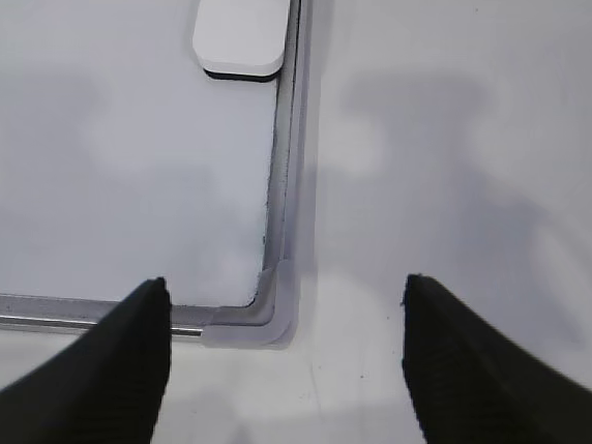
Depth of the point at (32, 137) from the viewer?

32.2 cm.

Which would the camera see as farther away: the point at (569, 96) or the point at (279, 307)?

The point at (569, 96).

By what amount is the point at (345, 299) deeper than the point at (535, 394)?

21.6 cm.

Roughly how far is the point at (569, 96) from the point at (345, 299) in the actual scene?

21.7 cm.

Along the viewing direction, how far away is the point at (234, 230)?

30.0 cm.

